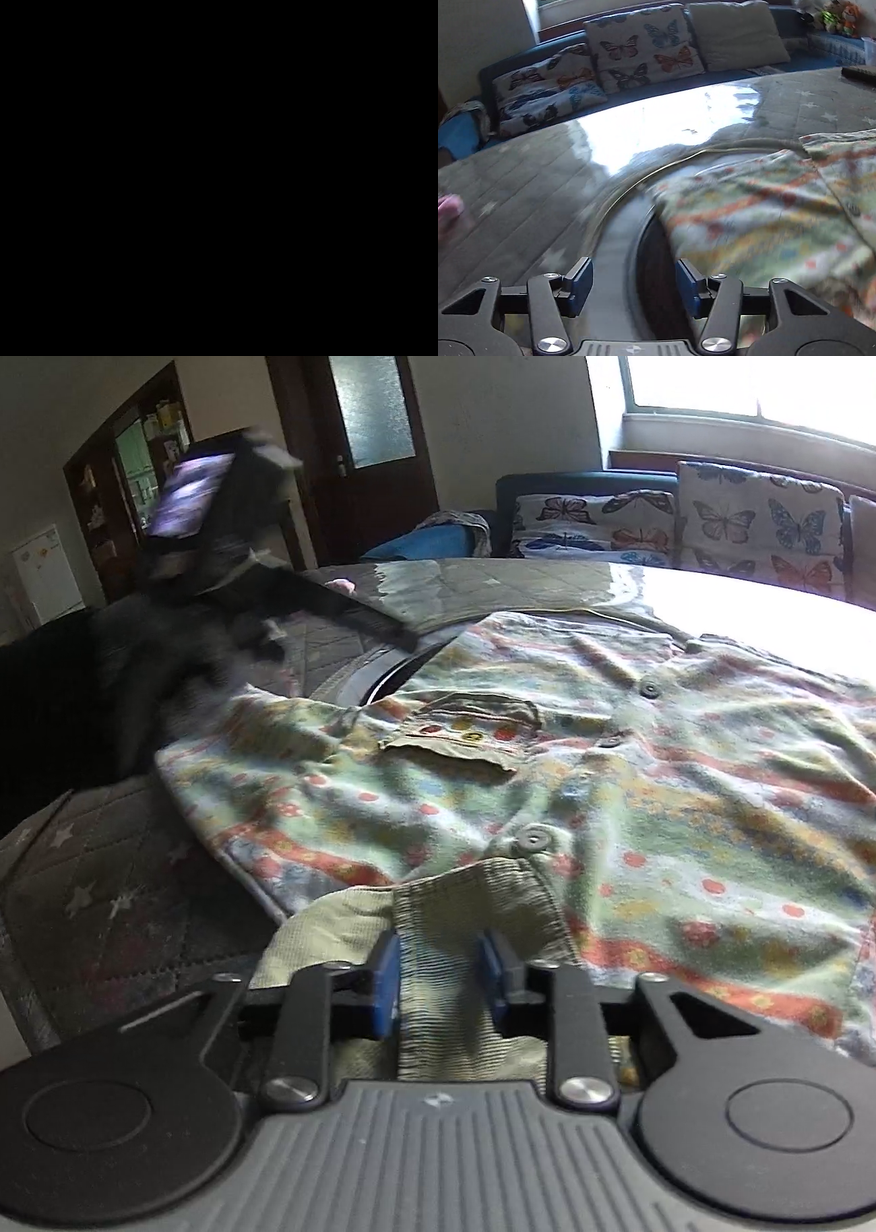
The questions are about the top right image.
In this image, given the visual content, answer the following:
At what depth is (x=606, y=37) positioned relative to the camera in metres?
1.48

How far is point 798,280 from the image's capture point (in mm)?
167

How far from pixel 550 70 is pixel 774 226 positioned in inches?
62.47

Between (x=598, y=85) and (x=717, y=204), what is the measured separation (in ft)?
4.89

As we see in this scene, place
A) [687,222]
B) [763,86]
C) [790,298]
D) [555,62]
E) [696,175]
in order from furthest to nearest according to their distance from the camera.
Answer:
[555,62] → [763,86] → [696,175] → [687,222] → [790,298]

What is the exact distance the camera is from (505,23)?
1.42 metres

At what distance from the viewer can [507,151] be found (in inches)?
16.29

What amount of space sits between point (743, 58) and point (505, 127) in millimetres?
1466

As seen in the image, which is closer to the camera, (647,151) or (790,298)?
(790,298)

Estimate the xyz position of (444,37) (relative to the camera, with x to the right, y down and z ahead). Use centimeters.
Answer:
(-137.9, -97.4, 130.6)

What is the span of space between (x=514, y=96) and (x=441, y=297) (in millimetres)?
1503

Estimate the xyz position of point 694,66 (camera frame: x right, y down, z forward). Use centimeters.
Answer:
(23.0, -67.2, 160.3)

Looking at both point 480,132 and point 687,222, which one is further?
point 480,132

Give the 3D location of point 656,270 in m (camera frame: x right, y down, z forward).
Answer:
(0.000, 0.070, 0.205)

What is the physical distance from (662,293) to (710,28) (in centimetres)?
175.4

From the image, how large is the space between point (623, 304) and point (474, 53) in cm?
195.1

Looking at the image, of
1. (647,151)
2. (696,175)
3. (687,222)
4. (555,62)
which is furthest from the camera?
(555,62)

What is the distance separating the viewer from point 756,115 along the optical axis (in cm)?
37.4

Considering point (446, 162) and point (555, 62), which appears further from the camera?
point (555, 62)

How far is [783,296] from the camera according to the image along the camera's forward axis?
0.08 metres

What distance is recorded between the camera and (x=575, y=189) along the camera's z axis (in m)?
0.30

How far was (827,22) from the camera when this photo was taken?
5.016ft

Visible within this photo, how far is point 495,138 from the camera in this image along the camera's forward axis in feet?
4.34
